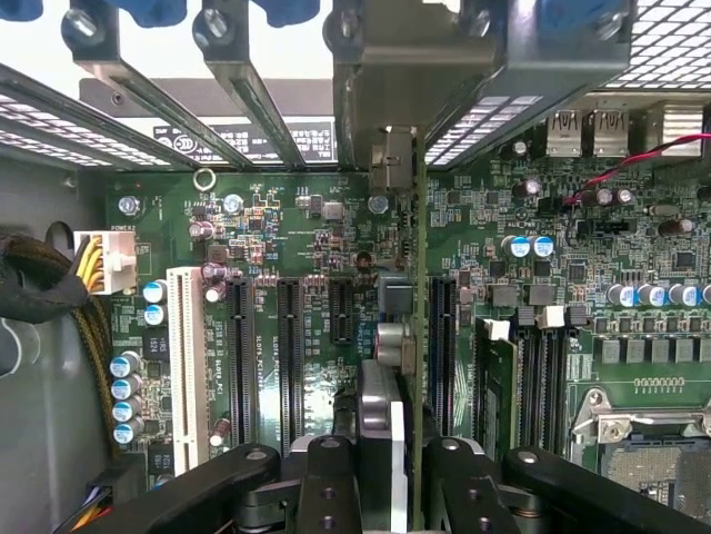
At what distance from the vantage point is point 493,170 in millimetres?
178

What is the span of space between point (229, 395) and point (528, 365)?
0.124 metres

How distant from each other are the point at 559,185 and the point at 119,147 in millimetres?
162

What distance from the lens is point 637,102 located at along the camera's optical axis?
149 mm

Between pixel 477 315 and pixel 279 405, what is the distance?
0.296 ft

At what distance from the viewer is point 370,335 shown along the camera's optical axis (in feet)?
0.594

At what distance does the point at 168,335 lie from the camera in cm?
17.5

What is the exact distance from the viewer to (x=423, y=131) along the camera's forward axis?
104mm

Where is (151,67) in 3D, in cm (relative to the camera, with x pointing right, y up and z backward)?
(-3.4, 3.5, -7.3)

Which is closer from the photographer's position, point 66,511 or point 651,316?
point 66,511

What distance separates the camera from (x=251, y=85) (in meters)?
0.081

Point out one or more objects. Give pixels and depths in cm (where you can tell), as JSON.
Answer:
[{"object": "motherboard", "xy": [288, 223], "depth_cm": 17.7}, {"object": "gpu", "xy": [391, 322]}]

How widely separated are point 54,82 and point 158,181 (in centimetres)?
9.9

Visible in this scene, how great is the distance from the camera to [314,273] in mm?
179

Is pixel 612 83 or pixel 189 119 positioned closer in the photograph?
pixel 189 119

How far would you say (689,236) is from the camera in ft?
0.594

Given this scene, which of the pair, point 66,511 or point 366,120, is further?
point 66,511

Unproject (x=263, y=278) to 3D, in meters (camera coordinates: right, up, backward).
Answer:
(-0.037, -0.003, -0.178)
